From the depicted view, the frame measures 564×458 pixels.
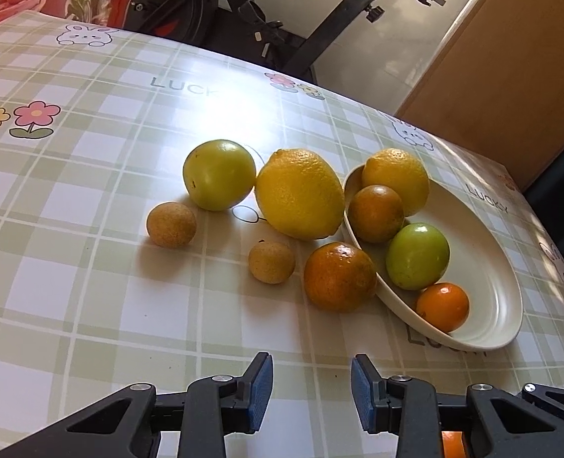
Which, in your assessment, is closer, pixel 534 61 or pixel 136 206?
pixel 136 206

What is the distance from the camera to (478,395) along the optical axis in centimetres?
7.8

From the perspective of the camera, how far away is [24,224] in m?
0.183

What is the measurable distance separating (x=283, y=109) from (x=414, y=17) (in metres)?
1.114

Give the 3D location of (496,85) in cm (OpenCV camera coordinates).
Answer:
(39.6, -28.6, 58.4)

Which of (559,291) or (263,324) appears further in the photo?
(559,291)

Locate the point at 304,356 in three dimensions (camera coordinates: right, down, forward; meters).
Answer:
(0.012, 0.071, 0.199)

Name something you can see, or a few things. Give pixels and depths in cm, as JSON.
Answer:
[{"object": "dark orange", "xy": [340, 276], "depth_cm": 20.5}, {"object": "cream plate", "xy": [492, 276], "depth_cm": 31.8}, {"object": "checked tablecloth", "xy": [44, 246], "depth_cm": 18.0}, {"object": "large lemon", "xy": [300, 200], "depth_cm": 22.7}, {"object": "green fruit", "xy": [218, 174], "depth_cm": 22.3}]

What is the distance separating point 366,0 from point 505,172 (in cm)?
59.0

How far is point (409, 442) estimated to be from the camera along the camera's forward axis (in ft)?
0.205

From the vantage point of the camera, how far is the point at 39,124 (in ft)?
0.786

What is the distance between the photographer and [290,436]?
16.4 centimetres

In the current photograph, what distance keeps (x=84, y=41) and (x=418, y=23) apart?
1.212 meters

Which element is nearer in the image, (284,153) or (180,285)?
(180,285)

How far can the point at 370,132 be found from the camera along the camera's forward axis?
448mm

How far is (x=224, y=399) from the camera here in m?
0.096

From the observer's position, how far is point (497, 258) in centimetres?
32.6
